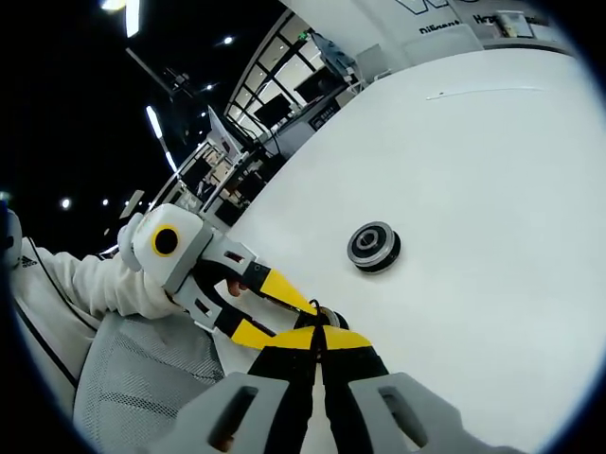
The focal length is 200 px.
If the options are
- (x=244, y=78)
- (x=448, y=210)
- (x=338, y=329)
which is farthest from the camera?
(x=244, y=78)

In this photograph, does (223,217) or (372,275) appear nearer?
(372,275)

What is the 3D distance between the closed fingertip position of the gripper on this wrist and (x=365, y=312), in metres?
0.038

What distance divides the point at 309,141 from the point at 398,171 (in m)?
0.501

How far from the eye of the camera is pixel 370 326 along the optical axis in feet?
0.420

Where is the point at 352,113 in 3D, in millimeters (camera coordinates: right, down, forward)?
(130, -385, 553)

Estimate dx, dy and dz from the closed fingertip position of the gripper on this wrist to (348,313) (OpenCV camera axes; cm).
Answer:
(2.5, 0.2, 2.2)

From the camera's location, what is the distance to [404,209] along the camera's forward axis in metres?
0.176

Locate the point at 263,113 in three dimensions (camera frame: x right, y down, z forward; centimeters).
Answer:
(-60.8, -150.3, 216.3)

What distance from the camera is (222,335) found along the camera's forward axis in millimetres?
244

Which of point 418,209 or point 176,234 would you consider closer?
point 176,234

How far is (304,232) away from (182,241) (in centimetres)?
16.2

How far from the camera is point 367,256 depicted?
14.8cm

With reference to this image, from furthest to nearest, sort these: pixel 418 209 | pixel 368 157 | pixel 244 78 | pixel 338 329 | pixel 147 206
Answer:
pixel 147 206 → pixel 244 78 → pixel 368 157 → pixel 418 209 → pixel 338 329

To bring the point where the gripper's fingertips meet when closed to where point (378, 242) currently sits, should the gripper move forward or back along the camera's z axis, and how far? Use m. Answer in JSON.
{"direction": "forward", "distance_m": 0.022}

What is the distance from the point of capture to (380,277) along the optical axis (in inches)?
5.91

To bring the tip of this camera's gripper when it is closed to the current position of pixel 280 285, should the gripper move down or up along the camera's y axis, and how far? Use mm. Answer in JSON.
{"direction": "up", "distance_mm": 23}

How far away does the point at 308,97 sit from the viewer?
8.768 ft

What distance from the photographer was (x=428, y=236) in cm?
14.1

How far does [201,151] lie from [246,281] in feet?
17.959

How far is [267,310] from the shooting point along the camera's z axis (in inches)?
8.50

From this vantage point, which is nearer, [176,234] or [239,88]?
[176,234]

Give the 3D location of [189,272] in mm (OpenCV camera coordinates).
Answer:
(-117, 38, 165)

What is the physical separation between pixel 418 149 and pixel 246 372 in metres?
0.332

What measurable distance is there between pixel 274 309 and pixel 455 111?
1.254 feet

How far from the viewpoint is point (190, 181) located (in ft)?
9.405

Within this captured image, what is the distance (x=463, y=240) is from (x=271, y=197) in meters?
0.444
